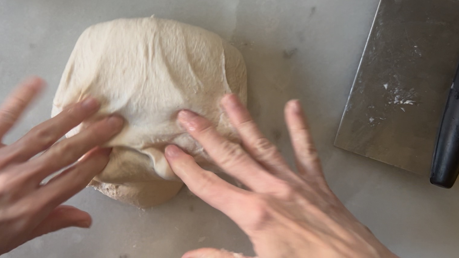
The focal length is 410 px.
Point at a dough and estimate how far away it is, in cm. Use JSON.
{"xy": [151, 97], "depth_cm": 33.4}
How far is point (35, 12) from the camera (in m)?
0.431
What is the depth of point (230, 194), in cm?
29.3
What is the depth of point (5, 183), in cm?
30.1
